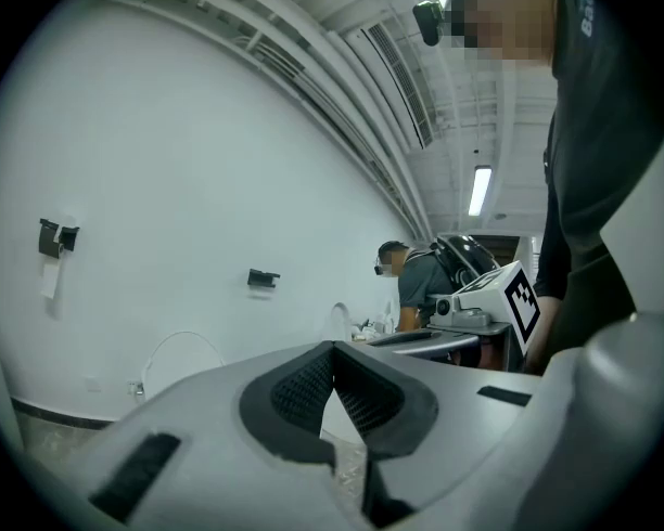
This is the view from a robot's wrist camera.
depth diff the wall bracket at (263, 277) - the point at (206, 214) (m): 0.279
the point at (226, 302) distance from viewpoint (m): 0.866
less depth (the point at (306, 214) vs the point at (482, 302)): point at (482, 302)
depth at the point at (207, 178) (m): 0.728
